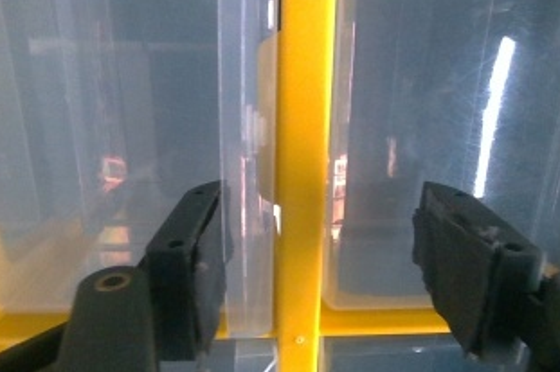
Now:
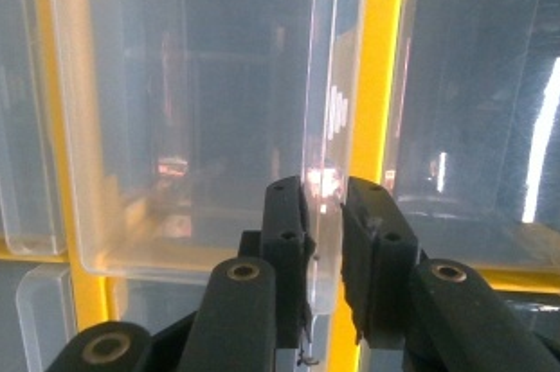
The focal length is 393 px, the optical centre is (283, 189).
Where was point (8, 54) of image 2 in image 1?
out of view
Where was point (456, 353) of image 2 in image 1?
on the gripper
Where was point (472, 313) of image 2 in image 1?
on the gripper
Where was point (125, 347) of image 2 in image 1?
on the gripper
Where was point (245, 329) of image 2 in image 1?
on the gripper
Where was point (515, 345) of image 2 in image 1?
on the gripper
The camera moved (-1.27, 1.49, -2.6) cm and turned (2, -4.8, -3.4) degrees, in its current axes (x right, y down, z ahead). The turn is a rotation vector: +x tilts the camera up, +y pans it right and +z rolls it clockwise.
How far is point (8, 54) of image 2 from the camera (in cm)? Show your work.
Same point in image 1: out of view, so can't triangulate
Depth ≈ 9.6 cm
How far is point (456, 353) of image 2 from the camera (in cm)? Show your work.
Same point in image 1: it moves with the camera, so can't triangulate
Depth ≈ 5.5 cm
